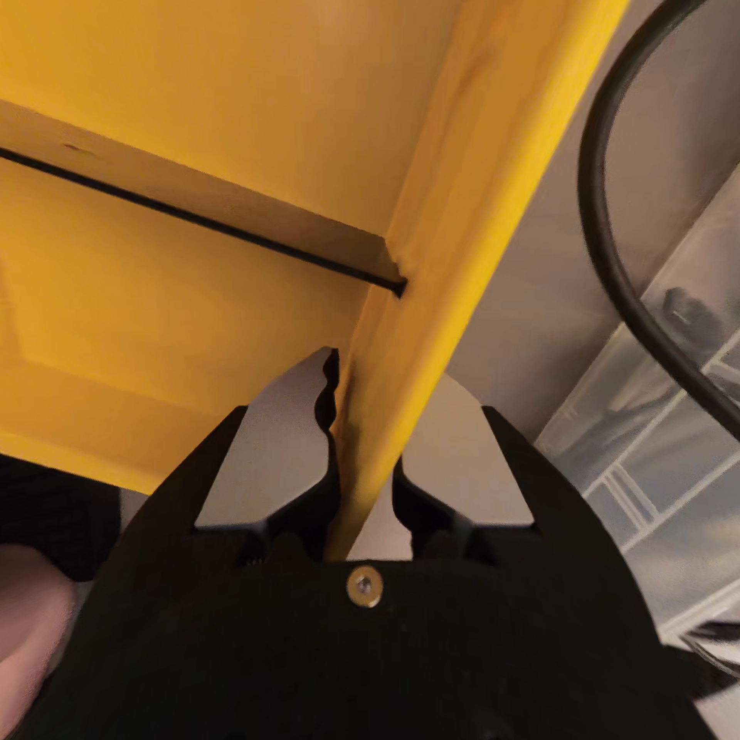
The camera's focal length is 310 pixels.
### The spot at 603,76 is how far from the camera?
10.8 centimeters

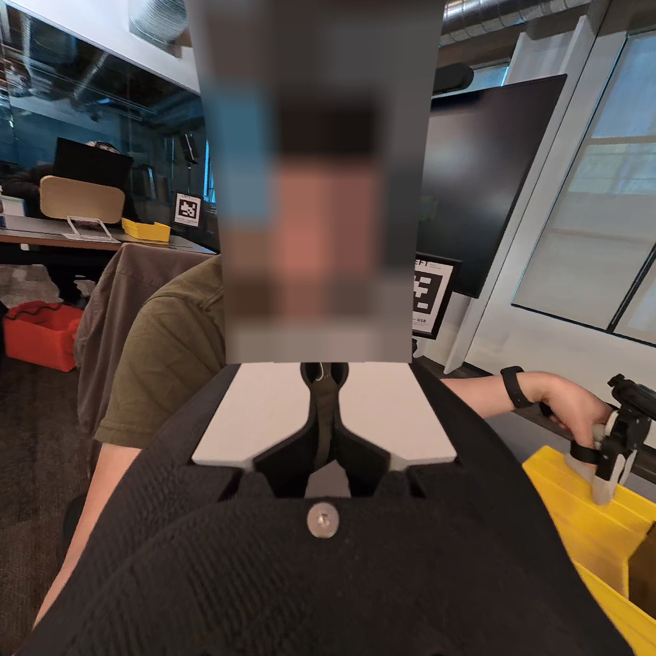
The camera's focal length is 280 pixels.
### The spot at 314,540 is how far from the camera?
4.8 centimeters

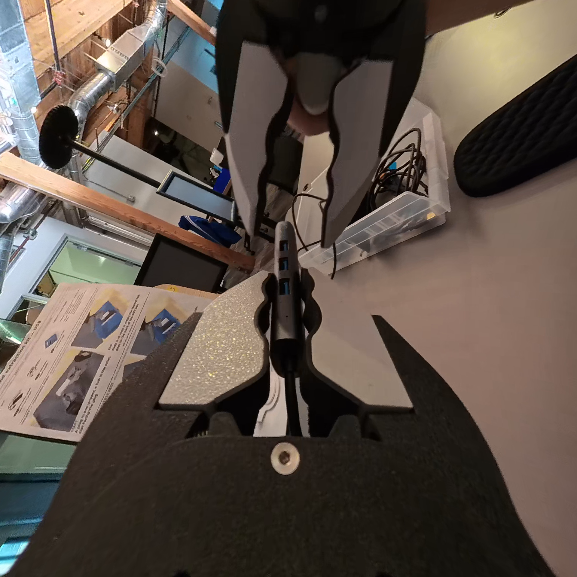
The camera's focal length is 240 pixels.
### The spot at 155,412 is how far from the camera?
6.1 centimeters

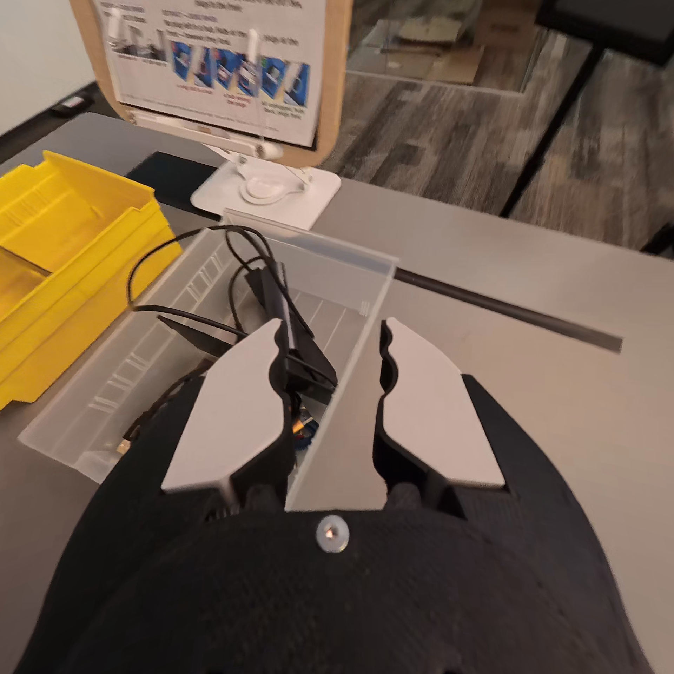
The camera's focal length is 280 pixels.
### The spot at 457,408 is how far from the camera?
8.0 centimeters

